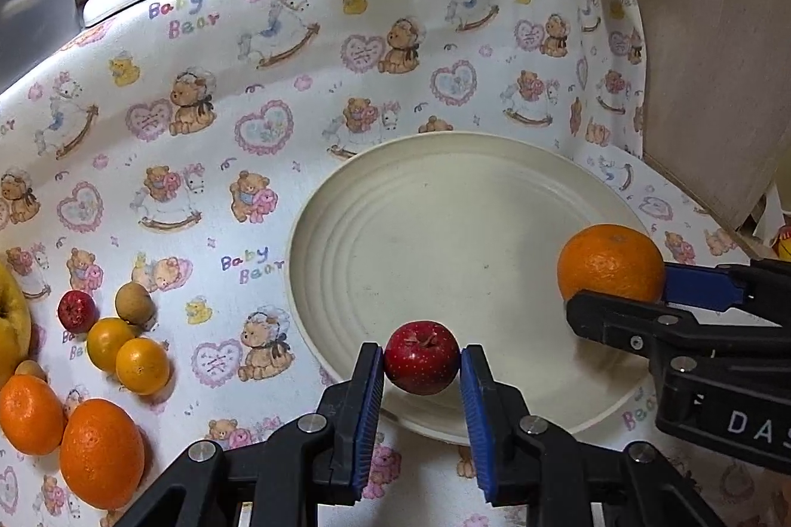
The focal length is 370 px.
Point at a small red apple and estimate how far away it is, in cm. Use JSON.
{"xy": [421, 357], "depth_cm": 11.4}
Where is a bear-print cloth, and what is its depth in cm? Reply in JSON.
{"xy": [300, 100], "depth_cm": 19.6}
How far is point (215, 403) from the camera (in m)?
0.14
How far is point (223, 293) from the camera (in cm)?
18.2
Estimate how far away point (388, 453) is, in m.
0.14
